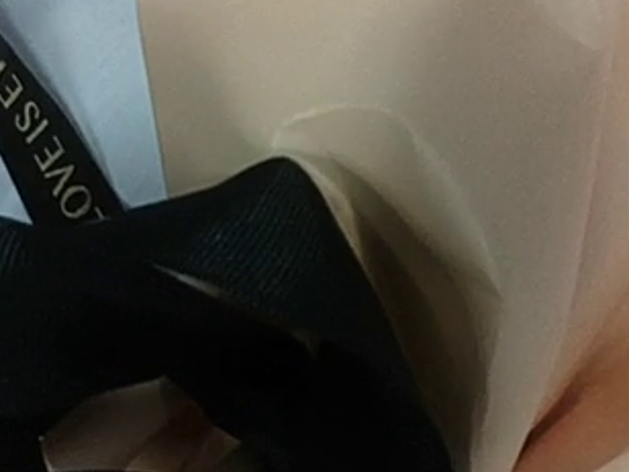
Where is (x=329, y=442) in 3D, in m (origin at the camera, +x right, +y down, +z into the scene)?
(0.002, 0.030, 0.099)

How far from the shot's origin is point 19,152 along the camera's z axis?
196 millimetres

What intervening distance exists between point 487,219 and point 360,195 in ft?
0.06

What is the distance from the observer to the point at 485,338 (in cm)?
9.5

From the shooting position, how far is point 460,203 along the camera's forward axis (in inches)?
3.57

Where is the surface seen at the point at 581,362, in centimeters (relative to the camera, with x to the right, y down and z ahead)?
(5.3, 2.5, 13.1)

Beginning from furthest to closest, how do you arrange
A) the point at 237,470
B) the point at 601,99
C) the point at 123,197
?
the point at 123,197
the point at 237,470
the point at 601,99

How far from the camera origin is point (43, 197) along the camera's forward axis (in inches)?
7.50

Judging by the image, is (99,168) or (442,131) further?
(99,168)

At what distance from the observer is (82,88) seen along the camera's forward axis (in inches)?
7.95

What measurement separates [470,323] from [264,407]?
0.03 m

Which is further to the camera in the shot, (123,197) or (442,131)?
(123,197)

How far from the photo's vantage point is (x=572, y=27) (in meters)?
0.09

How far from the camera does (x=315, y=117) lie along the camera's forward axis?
10.1 centimetres

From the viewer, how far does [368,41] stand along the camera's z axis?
0.10 m

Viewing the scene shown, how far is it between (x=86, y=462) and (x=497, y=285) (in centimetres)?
7.9

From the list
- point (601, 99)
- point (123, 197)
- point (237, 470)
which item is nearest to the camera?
point (601, 99)

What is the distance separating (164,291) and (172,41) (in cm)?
5.2

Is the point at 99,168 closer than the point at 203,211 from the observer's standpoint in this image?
No

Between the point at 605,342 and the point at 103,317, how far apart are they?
0.10 m

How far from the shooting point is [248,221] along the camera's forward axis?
9.3cm

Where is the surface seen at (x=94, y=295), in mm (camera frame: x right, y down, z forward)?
(-29, 8, 91)
